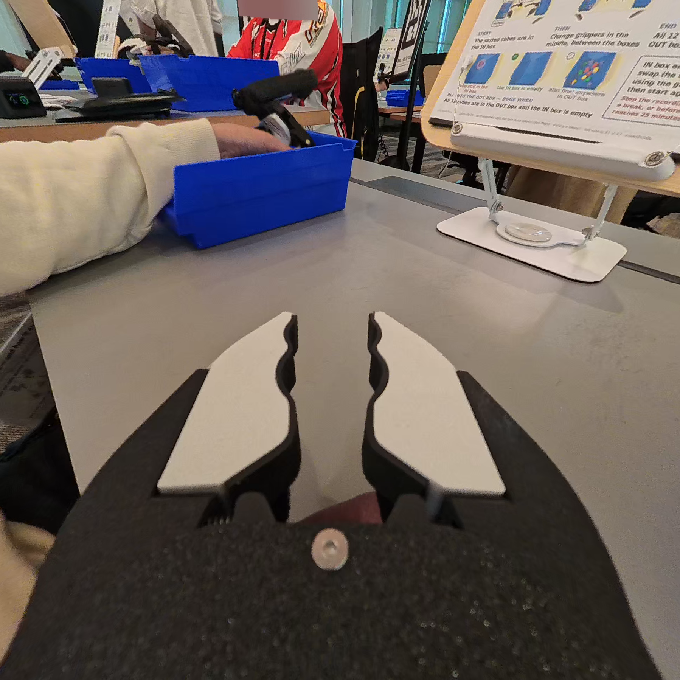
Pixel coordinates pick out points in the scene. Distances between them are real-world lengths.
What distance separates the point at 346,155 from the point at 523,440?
49.6cm

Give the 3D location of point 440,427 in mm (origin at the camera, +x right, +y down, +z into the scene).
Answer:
(25, 22, 76)

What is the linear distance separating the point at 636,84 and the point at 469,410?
15.77 inches

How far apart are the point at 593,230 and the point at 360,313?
1.141ft

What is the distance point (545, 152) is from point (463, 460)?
37.5cm

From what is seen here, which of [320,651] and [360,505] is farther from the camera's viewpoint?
[360,505]

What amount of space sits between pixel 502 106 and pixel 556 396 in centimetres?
32.9

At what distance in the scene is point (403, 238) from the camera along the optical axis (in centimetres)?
44.7

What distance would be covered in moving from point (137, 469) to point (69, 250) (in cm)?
36.6

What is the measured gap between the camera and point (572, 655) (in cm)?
4.0

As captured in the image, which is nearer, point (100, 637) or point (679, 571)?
point (100, 637)

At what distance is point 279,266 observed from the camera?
1.224ft

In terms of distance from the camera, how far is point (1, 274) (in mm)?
276

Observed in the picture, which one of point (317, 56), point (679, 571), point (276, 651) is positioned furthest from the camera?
point (317, 56)

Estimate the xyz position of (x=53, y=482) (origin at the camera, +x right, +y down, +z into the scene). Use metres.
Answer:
(-0.286, 0.142, 0.299)

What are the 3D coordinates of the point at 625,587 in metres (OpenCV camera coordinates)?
(0.136, 0.118, 0.148)

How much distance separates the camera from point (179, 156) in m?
0.348

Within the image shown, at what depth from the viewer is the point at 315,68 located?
3.681ft

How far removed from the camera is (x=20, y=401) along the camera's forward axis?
541 mm

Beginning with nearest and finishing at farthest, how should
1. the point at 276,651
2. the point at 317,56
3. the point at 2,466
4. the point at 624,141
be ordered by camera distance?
the point at 276,651
the point at 624,141
the point at 2,466
the point at 317,56

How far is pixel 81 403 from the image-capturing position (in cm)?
21.2

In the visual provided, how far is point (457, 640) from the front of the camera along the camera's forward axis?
0.134 ft

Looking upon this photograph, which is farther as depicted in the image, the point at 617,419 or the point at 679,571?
the point at 617,419
